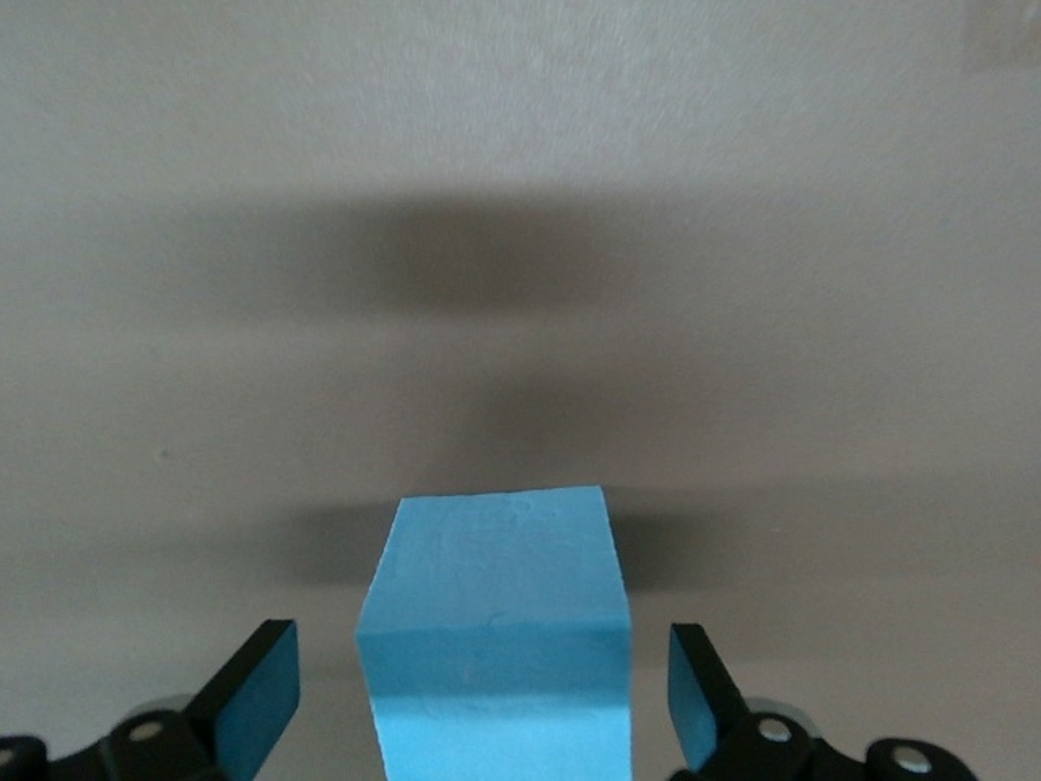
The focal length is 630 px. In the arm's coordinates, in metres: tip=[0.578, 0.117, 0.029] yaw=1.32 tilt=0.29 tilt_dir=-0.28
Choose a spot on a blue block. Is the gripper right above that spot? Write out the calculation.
Blue block: pixel (496, 630)
Going straight down, the gripper lands at: (486, 635)
Gap right in the image ≈ 0.005 m
Gap up in the image ≈ 0.025 m
Image right, in the arm's axes = (cos(yaw), sin(yaw)) = (cos(1.32), sin(1.32)) = (0.248, 0.969)
Image up, in the arm's axes = (-sin(yaw), cos(yaw)) = (-0.969, 0.248)
Move = gap right · image right + gap up · image up = 0.005 · (0.248, 0.969) + 0.025 · (-0.969, 0.248) = (-0.023, 0.011) m
Target = tip + move = (0.578, 0.117) + (-0.023, 0.011) = (0.555, 0.128) m
Length of the move = √((-0.023)² + 0.011²) = 0.025 m
Lined up (within 0.02 m)? 0.025 ≥ 0.02, so no
